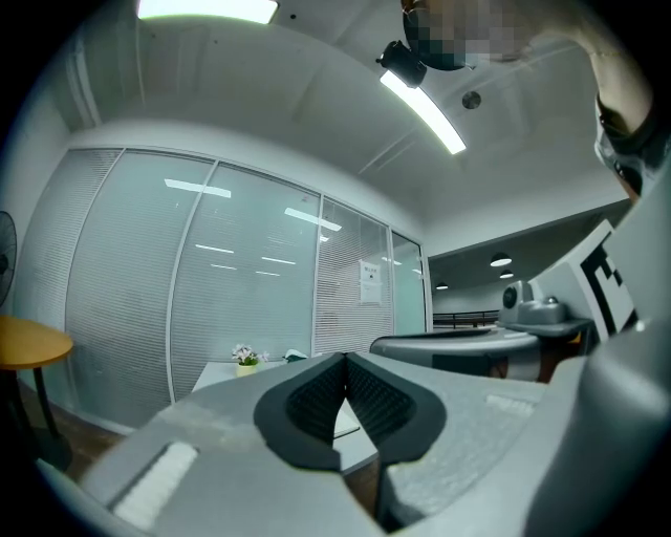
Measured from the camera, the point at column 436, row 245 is 2.35 m away.
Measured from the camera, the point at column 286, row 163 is 1.36 m away.
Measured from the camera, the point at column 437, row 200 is 2.35 m away.
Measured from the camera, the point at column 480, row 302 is 3.68 m away.
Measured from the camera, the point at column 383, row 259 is 1.87 m away.
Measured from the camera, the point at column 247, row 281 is 1.04 m away.
